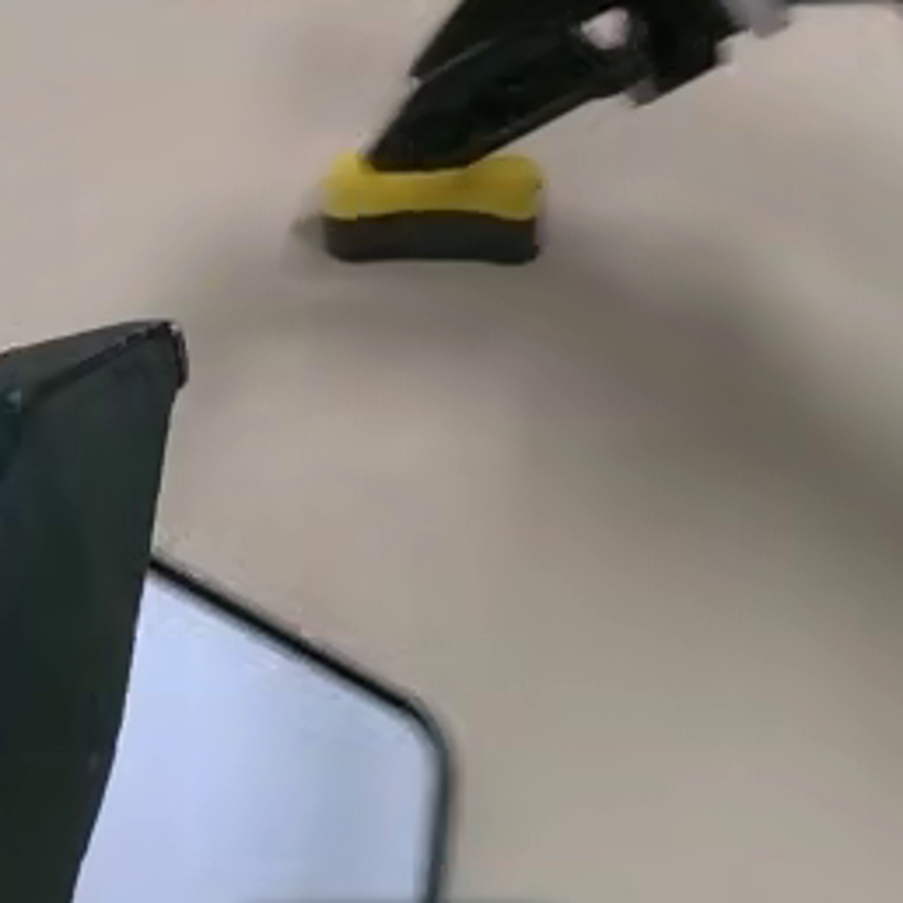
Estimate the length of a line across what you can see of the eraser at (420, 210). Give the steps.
True size ≈ 6.7 cm
Edge pixels: (320, 210), (540, 210)
Size in the image = 540 - 320 = 220 px
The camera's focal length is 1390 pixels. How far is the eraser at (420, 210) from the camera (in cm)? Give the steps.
Depth = focal length × true size / size in the image = 1390 × 6.7 / 220 = 42.3 cm
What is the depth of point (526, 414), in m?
0.362
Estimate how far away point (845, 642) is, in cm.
30.1
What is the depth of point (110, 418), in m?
0.088
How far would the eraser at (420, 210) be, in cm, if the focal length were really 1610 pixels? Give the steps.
Depth = focal length × true size / size in the image = 1610 × 6.7 / 220 = 49.0 cm
